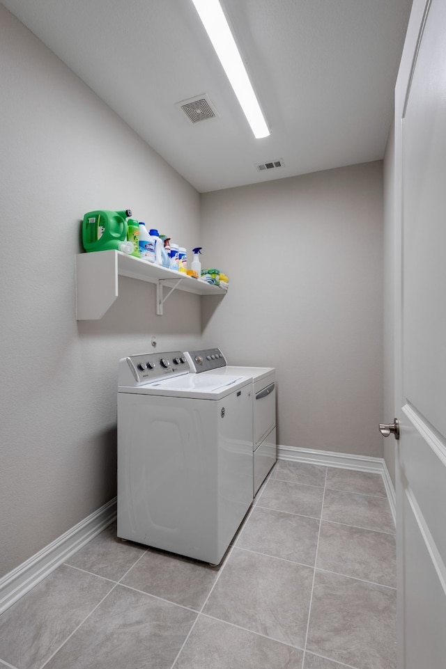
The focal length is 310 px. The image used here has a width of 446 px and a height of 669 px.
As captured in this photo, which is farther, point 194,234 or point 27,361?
point 194,234

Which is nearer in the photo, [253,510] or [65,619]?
[65,619]

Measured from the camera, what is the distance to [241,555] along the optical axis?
1.62 metres

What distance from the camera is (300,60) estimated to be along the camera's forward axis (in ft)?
5.44

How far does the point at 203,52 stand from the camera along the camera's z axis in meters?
1.59

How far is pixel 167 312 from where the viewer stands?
260 cm

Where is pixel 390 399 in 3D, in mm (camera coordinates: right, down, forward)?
(1162, 454, 2174)

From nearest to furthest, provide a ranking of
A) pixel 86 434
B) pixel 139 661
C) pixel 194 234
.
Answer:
pixel 139 661
pixel 86 434
pixel 194 234

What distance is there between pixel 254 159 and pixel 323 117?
0.63 m

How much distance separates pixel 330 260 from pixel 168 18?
193 cm

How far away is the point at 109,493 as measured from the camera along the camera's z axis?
1926mm

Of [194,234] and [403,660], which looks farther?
[194,234]

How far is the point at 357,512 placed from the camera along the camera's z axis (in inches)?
79.0

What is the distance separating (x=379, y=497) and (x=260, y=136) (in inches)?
104

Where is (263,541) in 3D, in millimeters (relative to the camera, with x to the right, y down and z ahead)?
(221, 1146, 1729)

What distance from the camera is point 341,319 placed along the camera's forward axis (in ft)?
8.84

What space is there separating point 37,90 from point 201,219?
1819mm

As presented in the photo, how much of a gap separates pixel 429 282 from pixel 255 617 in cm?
144

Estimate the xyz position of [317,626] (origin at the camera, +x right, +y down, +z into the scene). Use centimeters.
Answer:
(37, 115, 123)

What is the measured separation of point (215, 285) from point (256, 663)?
230 cm

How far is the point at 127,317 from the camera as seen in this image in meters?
2.10

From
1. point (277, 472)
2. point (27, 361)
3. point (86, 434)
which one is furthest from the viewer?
point (277, 472)

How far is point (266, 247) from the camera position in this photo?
9.61 ft
